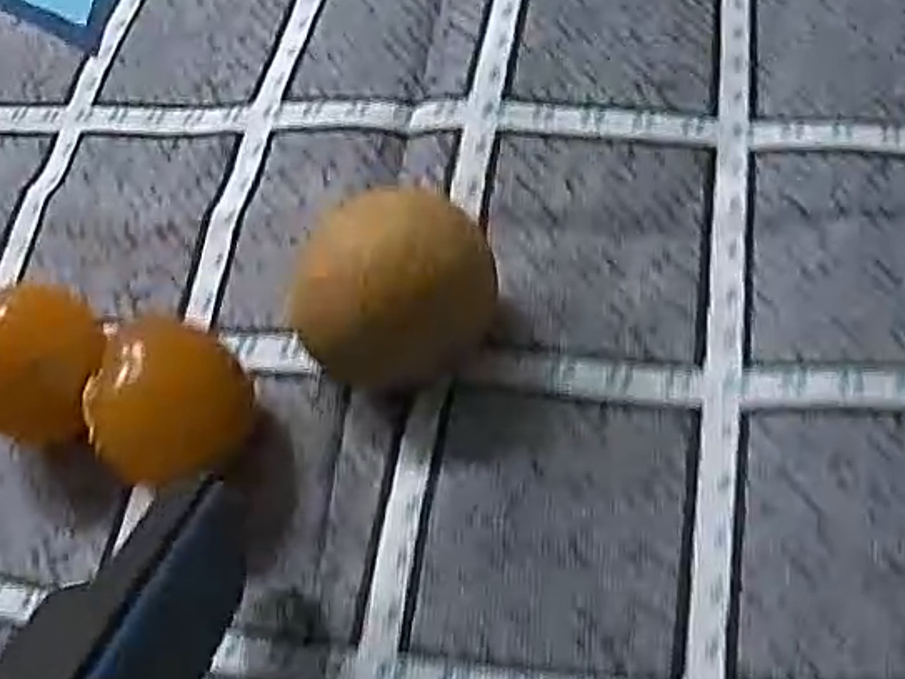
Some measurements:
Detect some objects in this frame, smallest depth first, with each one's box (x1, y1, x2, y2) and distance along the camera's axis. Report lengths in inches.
1. small orange fruit: [83, 314, 258, 487]; 4.7 in
2. brown round fruit: [285, 187, 498, 390]; 4.8 in

